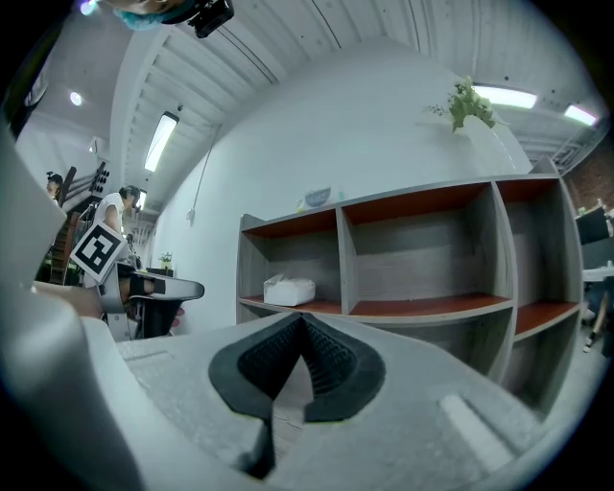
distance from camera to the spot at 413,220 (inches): 12.1
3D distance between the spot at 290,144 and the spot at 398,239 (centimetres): 59.7
